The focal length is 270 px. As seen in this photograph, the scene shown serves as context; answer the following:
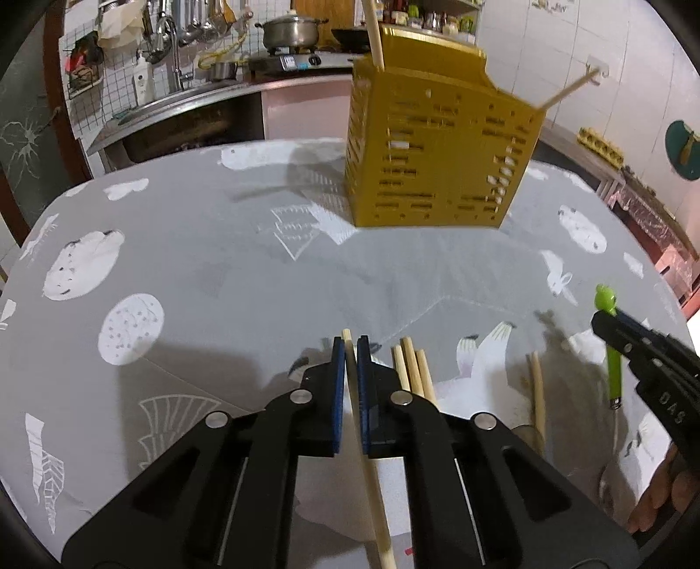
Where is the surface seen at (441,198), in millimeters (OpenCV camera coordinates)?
(76, -67, 210)

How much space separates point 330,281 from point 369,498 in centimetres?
13.4

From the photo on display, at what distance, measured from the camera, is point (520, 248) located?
0.729 ft

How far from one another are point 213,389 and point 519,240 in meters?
0.285

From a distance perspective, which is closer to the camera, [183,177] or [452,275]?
[452,275]

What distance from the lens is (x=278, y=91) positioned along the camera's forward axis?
2.563 feet

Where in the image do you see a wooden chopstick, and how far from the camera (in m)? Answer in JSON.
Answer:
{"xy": [369, 473], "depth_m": 0.106}

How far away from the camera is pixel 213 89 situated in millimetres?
730

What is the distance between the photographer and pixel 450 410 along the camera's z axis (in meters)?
0.128

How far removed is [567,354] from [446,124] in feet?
0.633

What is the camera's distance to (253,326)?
15.4cm

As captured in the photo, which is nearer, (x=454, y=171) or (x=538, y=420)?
(x=538, y=420)

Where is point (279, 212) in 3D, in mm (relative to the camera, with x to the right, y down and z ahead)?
(-60, -56, 222)

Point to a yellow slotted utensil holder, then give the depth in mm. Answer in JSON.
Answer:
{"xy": [437, 152], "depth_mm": 176}

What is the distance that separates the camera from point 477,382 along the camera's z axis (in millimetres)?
139

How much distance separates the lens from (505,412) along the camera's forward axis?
126 millimetres

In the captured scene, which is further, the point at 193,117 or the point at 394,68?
the point at 193,117

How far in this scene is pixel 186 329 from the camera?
5.75 inches

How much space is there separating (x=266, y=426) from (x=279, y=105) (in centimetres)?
105.4
